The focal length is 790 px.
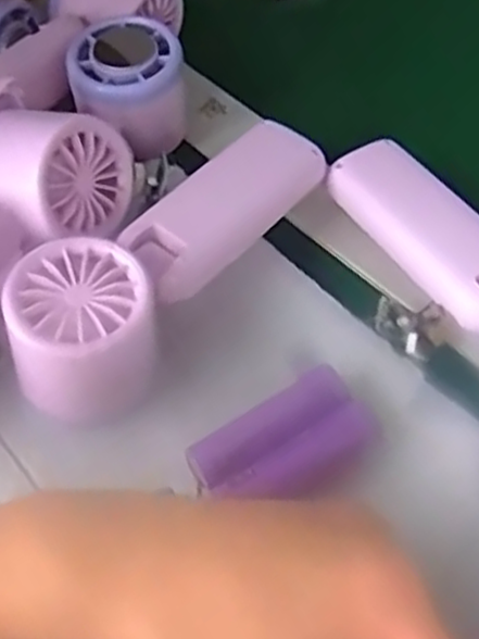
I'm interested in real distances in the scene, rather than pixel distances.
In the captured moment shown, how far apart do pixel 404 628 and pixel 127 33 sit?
297 mm

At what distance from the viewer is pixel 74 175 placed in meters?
0.31

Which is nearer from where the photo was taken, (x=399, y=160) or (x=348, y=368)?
(x=348, y=368)

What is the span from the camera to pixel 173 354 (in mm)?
312

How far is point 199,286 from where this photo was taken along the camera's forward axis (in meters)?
0.32

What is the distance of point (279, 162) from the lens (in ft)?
1.15

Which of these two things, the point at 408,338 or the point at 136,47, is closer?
the point at 408,338

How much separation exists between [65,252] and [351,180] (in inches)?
5.64

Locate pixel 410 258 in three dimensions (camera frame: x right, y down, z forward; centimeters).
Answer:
(7.6, -2.7, 35.3)

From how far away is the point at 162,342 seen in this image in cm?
31.1

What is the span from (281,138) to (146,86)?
0.07 metres

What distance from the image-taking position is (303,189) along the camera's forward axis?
1.163 ft

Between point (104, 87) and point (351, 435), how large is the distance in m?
0.20

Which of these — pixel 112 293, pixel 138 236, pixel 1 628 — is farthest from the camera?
pixel 138 236

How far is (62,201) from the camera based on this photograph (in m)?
0.31

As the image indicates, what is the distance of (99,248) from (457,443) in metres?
0.16

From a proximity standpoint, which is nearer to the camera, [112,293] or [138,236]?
[112,293]

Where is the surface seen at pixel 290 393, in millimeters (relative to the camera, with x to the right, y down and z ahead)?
(19, 28, 305)

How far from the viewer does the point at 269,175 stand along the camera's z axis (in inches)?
13.62

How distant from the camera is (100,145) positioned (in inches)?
12.51

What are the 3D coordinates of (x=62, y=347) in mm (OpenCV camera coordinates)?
(-61, 10, 270)

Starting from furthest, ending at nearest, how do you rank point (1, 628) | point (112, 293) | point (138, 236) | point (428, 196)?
point (428, 196) > point (138, 236) > point (112, 293) > point (1, 628)

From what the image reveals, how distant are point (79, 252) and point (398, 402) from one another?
140mm
